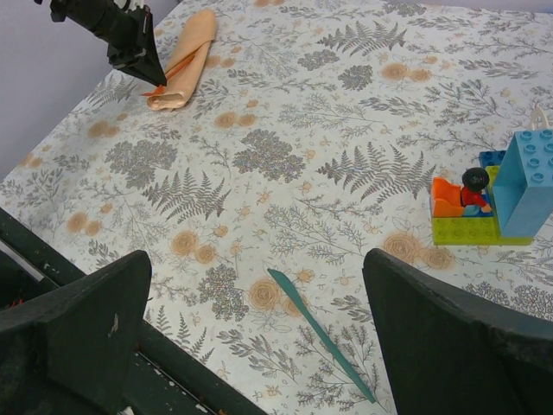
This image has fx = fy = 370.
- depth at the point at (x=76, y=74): 82.4 cm.
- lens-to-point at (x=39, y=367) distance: 7.2 cm.
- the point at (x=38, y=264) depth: 57.9 cm.
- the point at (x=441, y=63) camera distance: 59.6 cm.
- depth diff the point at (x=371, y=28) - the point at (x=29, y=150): -10.8 cm.
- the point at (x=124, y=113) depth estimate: 73.0 cm.
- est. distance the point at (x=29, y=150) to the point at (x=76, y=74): 20.0 cm.
